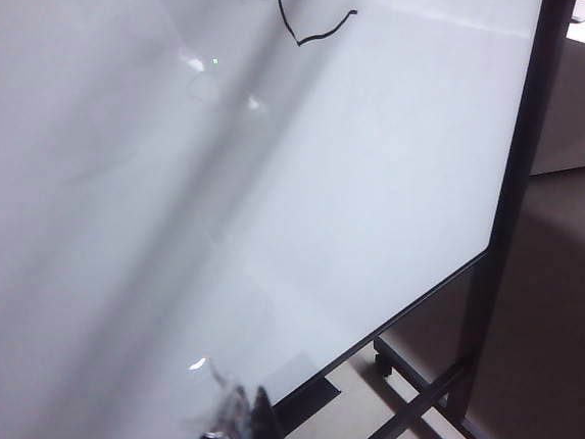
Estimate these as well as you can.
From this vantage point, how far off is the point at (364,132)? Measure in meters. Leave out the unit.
0.39
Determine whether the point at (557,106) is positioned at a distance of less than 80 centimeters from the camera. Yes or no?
no
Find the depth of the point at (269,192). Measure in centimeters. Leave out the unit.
36
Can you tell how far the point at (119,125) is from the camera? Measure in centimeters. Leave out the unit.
27
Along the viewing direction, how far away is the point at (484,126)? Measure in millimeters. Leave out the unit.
503
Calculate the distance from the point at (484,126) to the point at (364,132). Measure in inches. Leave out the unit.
7
